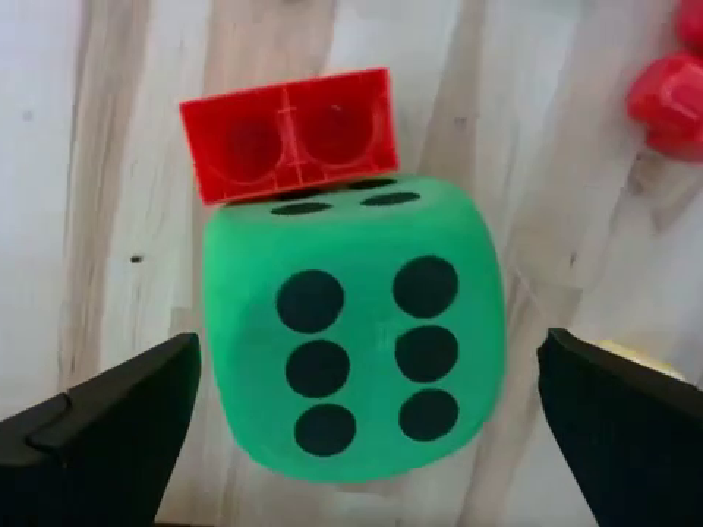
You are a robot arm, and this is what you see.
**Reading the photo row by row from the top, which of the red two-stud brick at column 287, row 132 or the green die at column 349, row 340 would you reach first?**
The red two-stud brick.

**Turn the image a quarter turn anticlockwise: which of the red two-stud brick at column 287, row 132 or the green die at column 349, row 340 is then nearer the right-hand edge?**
The green die.

